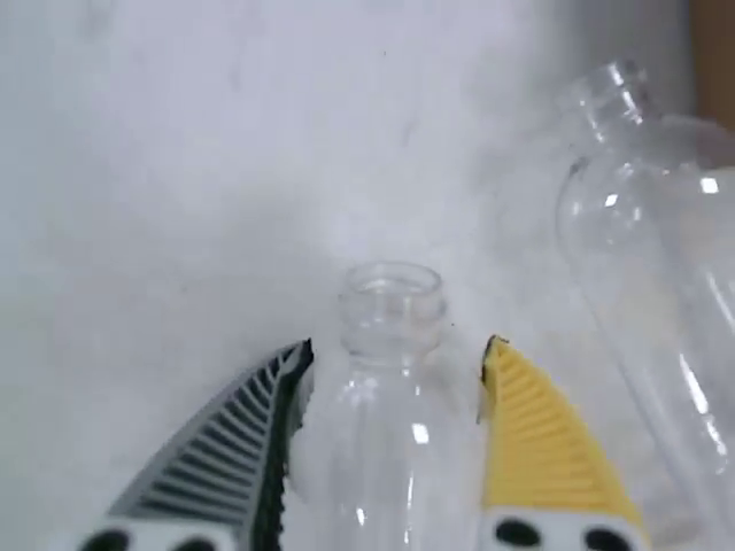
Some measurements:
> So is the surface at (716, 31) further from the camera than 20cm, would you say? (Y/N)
N
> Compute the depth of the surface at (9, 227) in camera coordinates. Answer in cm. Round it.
~15cm
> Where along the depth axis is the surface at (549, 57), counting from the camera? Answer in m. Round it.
~0.14m
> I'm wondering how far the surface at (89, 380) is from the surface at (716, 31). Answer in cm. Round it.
~19cm
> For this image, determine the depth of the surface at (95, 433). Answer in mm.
~150mm
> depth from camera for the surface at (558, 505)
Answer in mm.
~80mm
